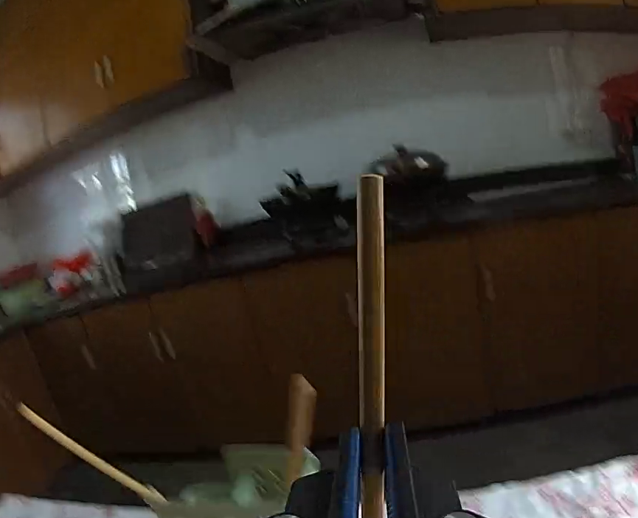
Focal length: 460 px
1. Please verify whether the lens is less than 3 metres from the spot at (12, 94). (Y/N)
Y.
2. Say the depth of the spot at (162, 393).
About 168.7 centimetres.
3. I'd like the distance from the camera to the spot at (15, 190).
About 231.7 centimetres.
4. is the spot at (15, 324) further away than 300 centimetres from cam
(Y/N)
N.
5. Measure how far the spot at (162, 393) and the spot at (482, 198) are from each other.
About 150.0 centimetres.
